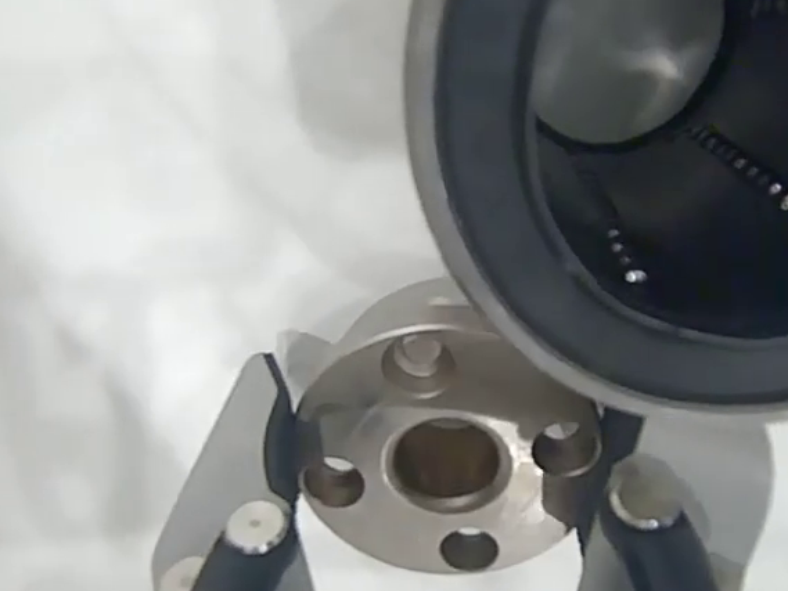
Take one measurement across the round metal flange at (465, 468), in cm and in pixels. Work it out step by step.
Physical size ≈ 5.1 cm
Opposite edges: (329, 356), (555, 543)
Size in pixels = sqrt((555 - 329)^2 + (543 - 356)^2) = 293 px
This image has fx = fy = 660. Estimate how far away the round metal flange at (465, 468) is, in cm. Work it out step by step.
Depth = focal length * physical size / size in pixels = 660 * 5.1 / 293 = 11.5 cm
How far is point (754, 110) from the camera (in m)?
0.085
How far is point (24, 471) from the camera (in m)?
0.155
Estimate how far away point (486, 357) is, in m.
0.104
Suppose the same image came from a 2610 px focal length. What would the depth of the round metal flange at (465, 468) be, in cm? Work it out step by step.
Depth = focal length * physical size / size in pixels = 2610 * 5.1 / 293 = 45.4 cm
